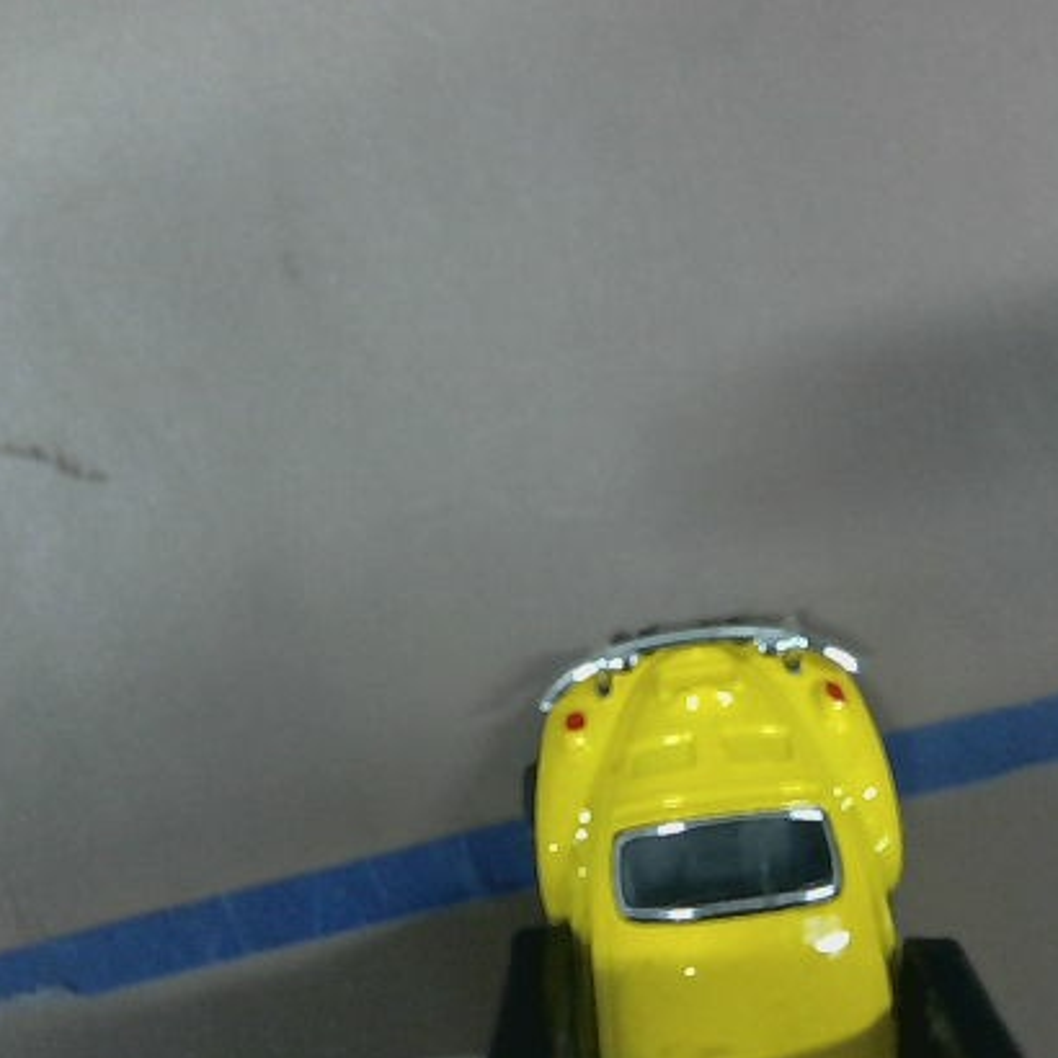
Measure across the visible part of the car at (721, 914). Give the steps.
True span ≈ 4.0 cm
Opposite edges: (556, 926), (890, 902)
Span in pixels = √((890 − 556)² + (926 − 902)²) = 335 px
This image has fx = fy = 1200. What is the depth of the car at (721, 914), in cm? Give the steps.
Depth = focal length × true span ÷ span in pixels = 1200 × 4.0 ÷ 335 = 14.3 cm
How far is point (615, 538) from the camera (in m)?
0.161
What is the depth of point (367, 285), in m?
0.156
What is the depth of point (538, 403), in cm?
15.8
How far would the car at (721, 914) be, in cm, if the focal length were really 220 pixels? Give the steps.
Depth = focal length × true span ÷ span in pixels = 220 × 4.0 ÷ 335 = 2.6 cm
